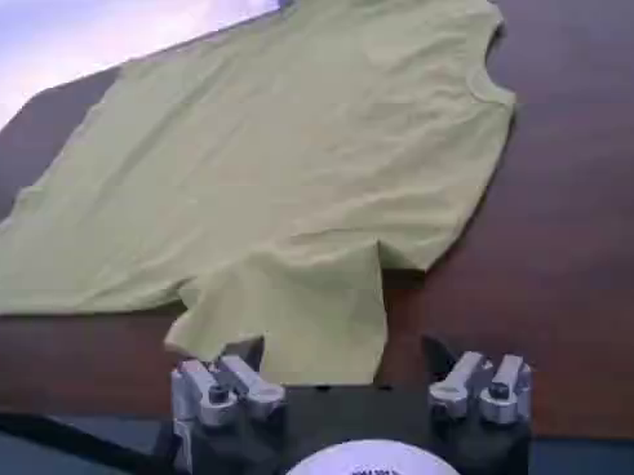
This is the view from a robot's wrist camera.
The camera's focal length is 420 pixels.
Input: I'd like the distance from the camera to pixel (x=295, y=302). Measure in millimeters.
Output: The depth is 273mm.
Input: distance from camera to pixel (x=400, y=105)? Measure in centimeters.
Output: About 37.3cm.
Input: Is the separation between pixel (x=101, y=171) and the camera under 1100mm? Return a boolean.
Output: true
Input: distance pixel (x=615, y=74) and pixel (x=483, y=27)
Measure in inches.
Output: Roughly 5.5in in a straight line.
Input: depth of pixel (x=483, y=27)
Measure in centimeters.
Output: Estimated at 40.2cm.
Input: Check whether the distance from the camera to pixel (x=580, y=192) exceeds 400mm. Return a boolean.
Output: false
